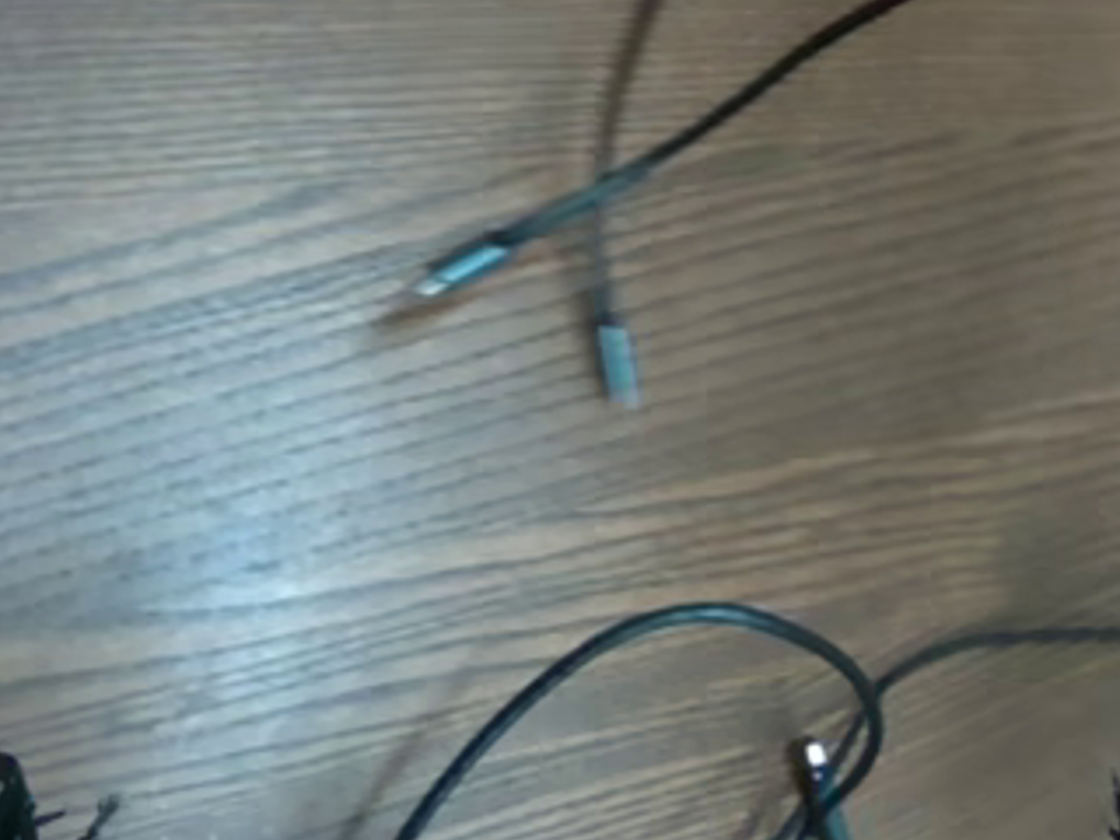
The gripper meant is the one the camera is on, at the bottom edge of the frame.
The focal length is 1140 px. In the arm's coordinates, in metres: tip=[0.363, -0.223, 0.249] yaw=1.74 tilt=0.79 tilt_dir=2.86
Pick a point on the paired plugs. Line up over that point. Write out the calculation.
Paired plugs: pixel (470, 264)
Where the gripper would land: (231, 725)
Gap right in the picture ≈ 0.065 m
Gap up in the picture ≈ 0.148 m
Picture right, in the arm's axes = (cos(yaw), sin(yaw)) = (cos(1.74), sin(1.74)) = (-0.168, 0.986)
Picture up, in the arm's axes = (-sin(yaw), cos(yaw)) = (-0.986, -0.168)
Move = gap right · picture right + gap up · picture up = 0.065 · (-0.168, 0.986) + 0.148 · (-0.986, -0.168) = (-0.157, 0.039) m
New position = tip + move = (0.363, -0.223) + (-0.157, 0.039) = (0.206, -0.184) m
Length of the move = √((-0.157)² + 0.039²) = 0.162 m
Lined up to begin with (within 0.02 m)? 0.162 ≥ 0.02, so no
